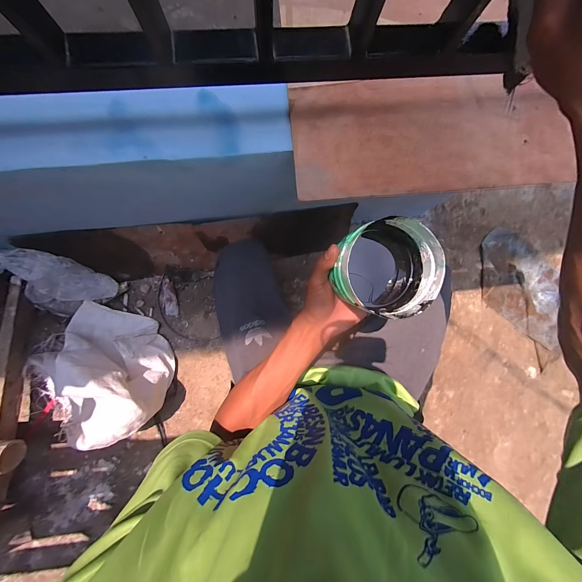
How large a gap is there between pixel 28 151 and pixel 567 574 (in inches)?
25.46

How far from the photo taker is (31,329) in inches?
27.90

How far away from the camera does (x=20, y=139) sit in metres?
0.338

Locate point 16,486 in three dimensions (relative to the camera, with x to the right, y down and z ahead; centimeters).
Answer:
(-76.8, 54.6, 76.4)

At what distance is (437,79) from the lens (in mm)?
395

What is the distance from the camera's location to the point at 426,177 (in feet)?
1.257

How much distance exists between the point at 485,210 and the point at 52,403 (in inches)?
57.77

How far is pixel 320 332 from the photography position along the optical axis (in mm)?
375

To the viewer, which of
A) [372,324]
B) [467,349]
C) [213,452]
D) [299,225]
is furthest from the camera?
[467,349]

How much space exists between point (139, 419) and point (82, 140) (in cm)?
59.2

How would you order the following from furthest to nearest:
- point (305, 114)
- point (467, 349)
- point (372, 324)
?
1. point (467, 349)
2. point (372, 324)
3. point (305, 114)

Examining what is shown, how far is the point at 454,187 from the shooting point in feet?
1.269

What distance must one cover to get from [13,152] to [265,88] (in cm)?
33.7

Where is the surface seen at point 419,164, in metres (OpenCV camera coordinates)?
(0.184, -0.183, 0.382)

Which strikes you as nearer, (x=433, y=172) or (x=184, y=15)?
(x=433, y=172)

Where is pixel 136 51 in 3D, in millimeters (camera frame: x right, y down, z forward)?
(-162, -253, 280)

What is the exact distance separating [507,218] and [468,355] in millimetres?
480

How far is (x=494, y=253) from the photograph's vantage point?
86.9 centimetres

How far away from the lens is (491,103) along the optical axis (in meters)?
0.392

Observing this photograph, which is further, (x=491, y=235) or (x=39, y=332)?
(x=491, y=235)

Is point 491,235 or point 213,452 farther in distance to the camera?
point 491,235

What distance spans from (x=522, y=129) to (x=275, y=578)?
59.0 cm

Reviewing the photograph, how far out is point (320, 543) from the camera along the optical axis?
0.194 metres
